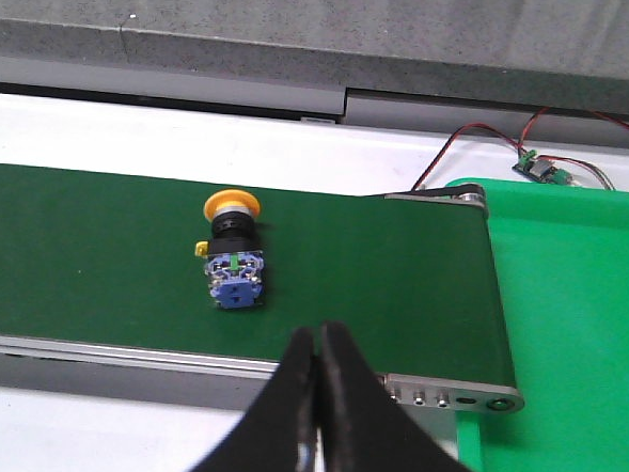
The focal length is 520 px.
Input: Are the camera and the spot at pixel (26, 278) separated by more than 57 cm?
Output: no
Input: The spot at pixel (103, 17): more than 100 cm from the lens or not?
Output: no
Input: camera to the spot at pixel (156, 194) distance pls
Round it.
Output: approx. 40 cm
Input: distance from camera to the spot at pixel (521, 139)? Round it.
Output: approx. 56 cm
Input: Check whether the distance from the camera to the spot at pixel (330, 364) is below 4 cm.
Output: no
Input: What's the length of the vector from the spot at pixel (103, 17) to the spot at pixel (26, 278)? Round it.
Output: approx. 31 cm
